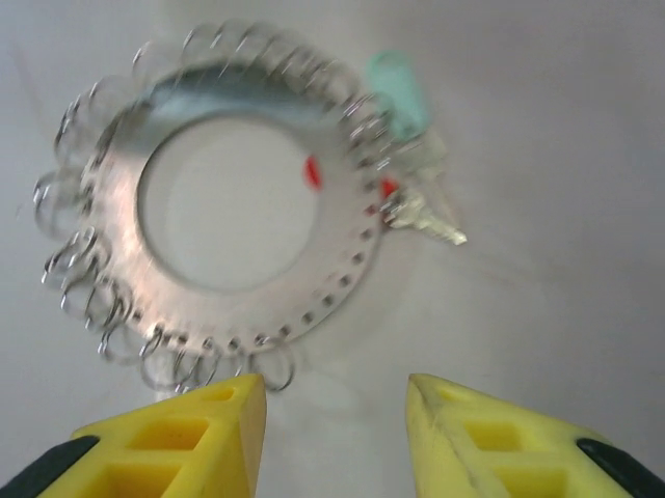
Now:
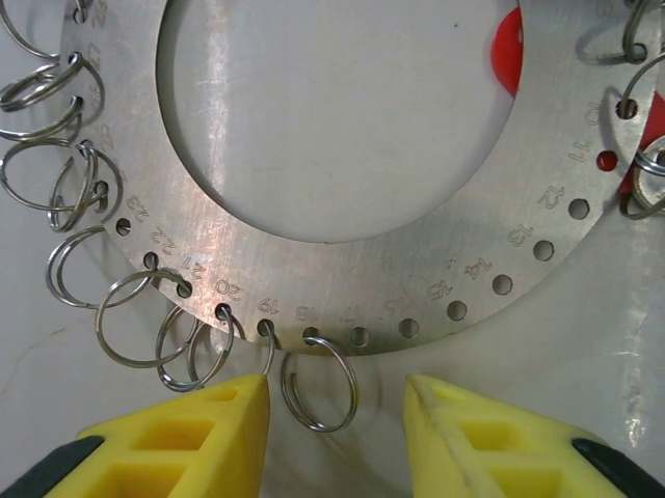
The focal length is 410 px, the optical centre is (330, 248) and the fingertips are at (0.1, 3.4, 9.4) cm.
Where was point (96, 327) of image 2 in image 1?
[141, 375]
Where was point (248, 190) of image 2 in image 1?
[204, 272]
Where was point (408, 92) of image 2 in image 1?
[272, 204]
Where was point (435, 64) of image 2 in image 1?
[281, 188]
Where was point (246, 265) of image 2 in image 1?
[214, 313]
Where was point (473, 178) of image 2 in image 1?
[314, 235]
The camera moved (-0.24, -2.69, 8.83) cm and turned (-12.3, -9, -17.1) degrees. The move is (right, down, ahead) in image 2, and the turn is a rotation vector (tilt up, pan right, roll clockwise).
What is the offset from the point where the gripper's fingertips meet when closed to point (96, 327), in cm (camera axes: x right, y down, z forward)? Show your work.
Same point in image 1: (141, 375)
Lens distortion: small
Corrected for the turn = (141, 375) rotated by (12.3, 9, 17.1) degrees = (204, 234)
Disparity in x = 204 − 96 = 108 px
Pixels from centre = 204 − 330 = -126 px
Depth = (focal length × move right − pixels from centre × move ahead) ÷ disparity = (410 × (-0.24) − (-126) × 8.83) ÷ 108 = (-98.4 − (-1112.58)) ÷ 108 = 1014.18 ÷ 108 = 9.4 cm
Right of the camera = (x − centre x) × depth ÷ focal length = (96 − 330) × 9.4 ÷ 410 = -5.4 cm
Down from the camera = (y − centre y) × depth ÷ focal length = (327 − 248) × 9.4 ÷ 410 = 1.8 cm
From the fingertips = (right, down, depth) − fingertips = (-5.4, 1.8, 9.4) − (0.1, 3.4, 9.4) = (-5.5, -1.6, 0.0) cm
Between the fingers? no
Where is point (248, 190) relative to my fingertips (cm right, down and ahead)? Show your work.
Same point in image 1: (204, 272)
Lens distortion: small
Corrected for the turn = (204, 272) rotated by (12.3, 9, 17.1) degrees = (281, 157)
Disparity in x = 281 − 248 = 33 px
Pixels from centre = 281 − 330 = -49 px
Depth = (focal length × move right − pixels from centre × move ahead) ÷ disparity = (410 × (-0.24) − (-49) × 8.83) ÷ 33 = (-98.4 − (-432.67)) ÷ 33 = 334.27 ÷ 33 = 10.1 cm
Right of the camera = (x − centre x) × depth ÷ focal length = (248 − 330) × 10.1 ÷ 410 = -2.0 cm
Down from the camera = (y − centre y) × depth ÷ focal length = (190 − 248) × 10.1 ÷ 410 = -1.4 cm
From the fingertips = (right, down, depth) − fingertips = (-2.0, -1.4, 10.1) − (0.1, 3.4, 9.4) = (-2.1, -4.8, 0.7) cm
Between the fingers? no
